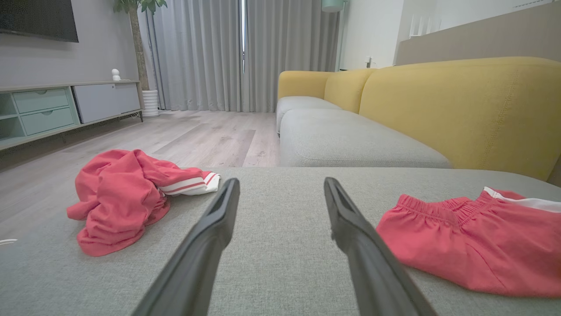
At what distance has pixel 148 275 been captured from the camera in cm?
21.6

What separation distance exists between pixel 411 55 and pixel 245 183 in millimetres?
1749

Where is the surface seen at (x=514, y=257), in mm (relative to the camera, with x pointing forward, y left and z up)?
(218, -256, -98)

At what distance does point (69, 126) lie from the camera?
1674mm

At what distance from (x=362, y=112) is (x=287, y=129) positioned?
0.796 m

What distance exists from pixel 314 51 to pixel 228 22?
1.409 m

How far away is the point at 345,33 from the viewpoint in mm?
3028

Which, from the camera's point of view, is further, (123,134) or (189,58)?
(189,58)

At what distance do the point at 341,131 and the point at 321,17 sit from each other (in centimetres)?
325.8

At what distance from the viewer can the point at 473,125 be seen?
686 millimetres

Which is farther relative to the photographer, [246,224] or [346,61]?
[346,61]

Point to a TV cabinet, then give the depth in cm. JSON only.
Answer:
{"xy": [52, 109], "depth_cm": 153.0}

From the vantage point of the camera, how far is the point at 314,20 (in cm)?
327.7

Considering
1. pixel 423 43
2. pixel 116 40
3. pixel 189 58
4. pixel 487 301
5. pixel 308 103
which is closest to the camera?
pixel 487 301

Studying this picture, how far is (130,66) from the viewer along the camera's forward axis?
112.83 inches

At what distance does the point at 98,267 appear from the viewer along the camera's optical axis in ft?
0.729

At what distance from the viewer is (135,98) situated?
2.502 m

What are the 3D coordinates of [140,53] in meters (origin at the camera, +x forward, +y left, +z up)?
(2.732, 1.842, 1.499)
